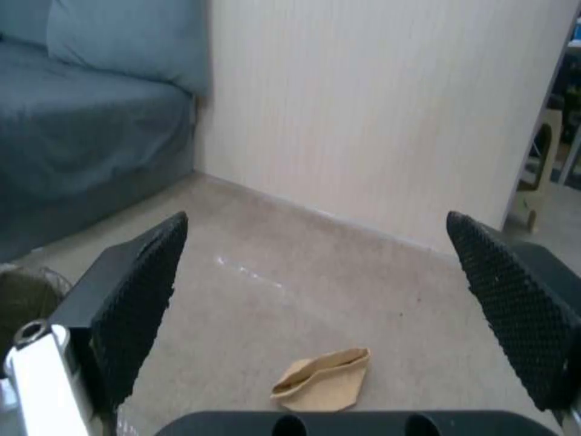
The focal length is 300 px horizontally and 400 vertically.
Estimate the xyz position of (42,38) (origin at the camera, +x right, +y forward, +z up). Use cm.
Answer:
(-105.9, 125.3, 56.9)

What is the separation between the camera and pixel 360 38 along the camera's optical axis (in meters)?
0.97

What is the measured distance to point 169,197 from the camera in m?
1.10

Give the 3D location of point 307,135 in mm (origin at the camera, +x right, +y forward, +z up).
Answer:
(57, 1122, 231)

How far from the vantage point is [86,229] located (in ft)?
2.88

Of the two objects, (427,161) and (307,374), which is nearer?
(307,374)

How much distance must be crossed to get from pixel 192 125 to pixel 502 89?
1.10m

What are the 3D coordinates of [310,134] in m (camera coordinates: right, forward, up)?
(0.070, 1.117, 0.233)

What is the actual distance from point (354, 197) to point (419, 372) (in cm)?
57.8

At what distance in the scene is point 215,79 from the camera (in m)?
1.18

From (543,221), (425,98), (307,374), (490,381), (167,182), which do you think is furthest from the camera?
(543,221)

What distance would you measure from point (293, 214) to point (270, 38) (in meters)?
0.49

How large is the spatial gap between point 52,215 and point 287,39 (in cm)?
81.5

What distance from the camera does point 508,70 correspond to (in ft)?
2.83

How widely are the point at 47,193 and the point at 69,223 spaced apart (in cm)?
12.0

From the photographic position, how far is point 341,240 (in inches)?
41.34

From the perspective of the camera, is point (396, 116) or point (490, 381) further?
point (396, 116)

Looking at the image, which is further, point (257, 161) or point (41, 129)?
point (257, 161)

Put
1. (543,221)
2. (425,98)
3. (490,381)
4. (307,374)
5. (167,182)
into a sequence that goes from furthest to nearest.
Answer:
(543,221), (167,182), (425,98), (490,381), (307,374)

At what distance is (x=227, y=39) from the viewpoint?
1.12 m

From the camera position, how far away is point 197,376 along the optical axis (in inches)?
22.05

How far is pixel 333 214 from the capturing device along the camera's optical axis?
3.872 feet

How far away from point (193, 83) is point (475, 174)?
1033 millimetres
